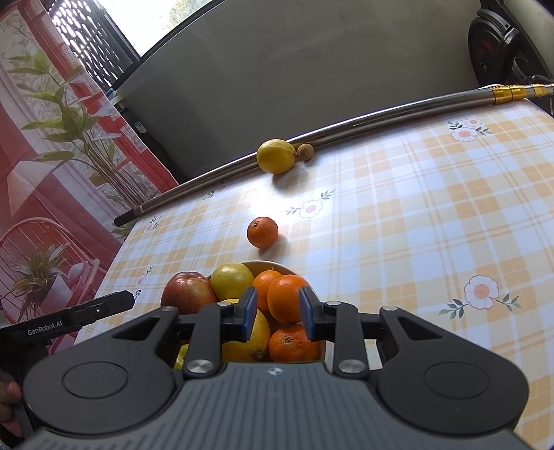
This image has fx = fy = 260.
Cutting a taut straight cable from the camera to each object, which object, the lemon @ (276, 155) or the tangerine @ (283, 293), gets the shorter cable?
the tangerine

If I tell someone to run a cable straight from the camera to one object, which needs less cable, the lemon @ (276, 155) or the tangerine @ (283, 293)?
the tangerine

